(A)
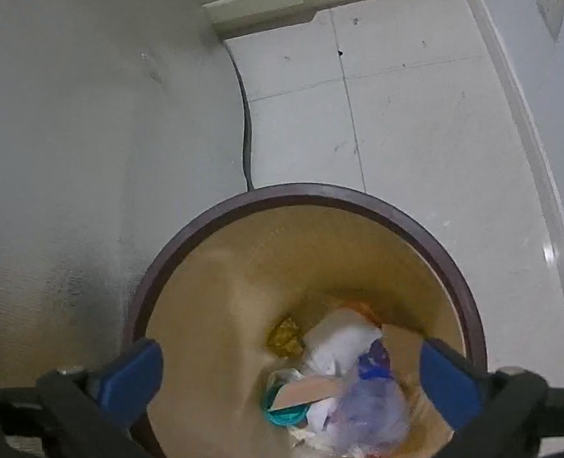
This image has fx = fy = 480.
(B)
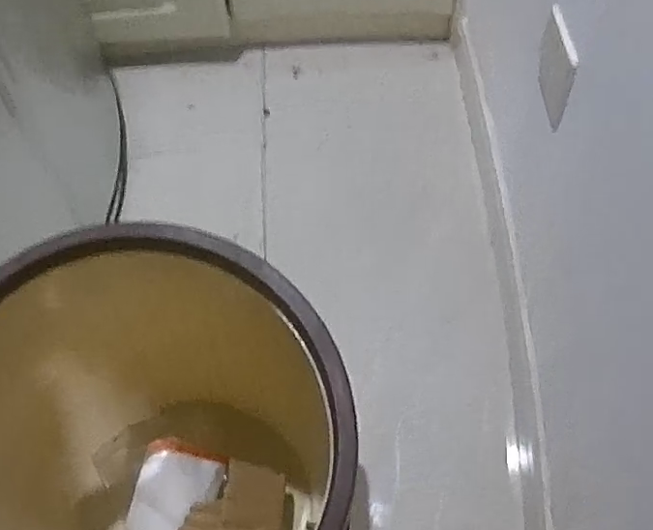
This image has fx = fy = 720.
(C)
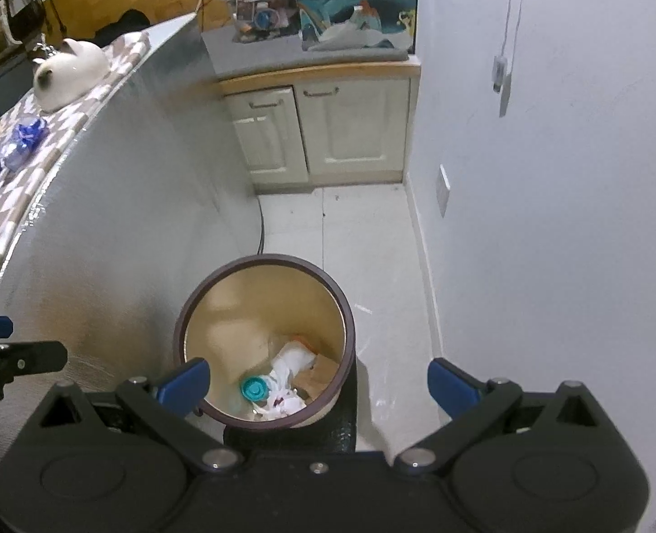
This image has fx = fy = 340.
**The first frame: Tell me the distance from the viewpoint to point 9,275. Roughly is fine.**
approximately 0.34m

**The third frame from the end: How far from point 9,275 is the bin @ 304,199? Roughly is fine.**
approximately 0.24m

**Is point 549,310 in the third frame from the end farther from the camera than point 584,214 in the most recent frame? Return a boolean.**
true

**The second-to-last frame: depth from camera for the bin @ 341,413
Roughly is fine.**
approximately 0.34m

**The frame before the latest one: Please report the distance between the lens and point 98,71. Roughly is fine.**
approximately 0.96m

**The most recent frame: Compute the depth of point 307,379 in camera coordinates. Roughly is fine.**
approximately 0.59m

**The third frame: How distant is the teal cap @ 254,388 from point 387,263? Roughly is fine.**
approximately 0.61m

